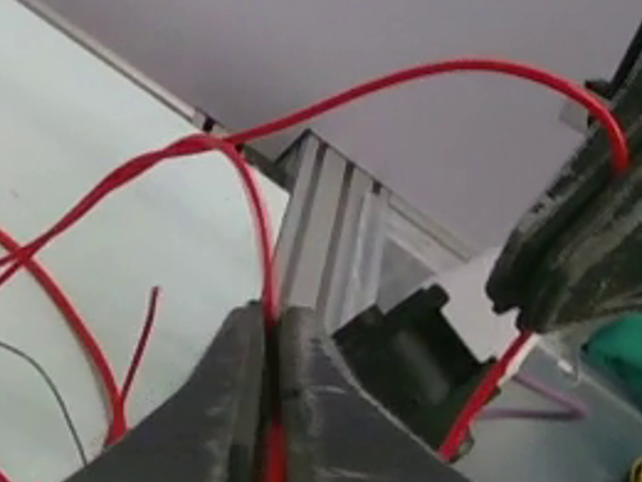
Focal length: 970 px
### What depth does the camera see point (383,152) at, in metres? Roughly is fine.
That's 0.82 m.

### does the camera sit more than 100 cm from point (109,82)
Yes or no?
no

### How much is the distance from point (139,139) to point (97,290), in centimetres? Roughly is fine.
roughly 15 cm

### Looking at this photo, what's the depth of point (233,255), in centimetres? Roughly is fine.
About 67 cm from the camera.

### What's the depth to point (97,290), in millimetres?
I'd say 571 mm.

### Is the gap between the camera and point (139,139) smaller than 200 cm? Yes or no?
yes

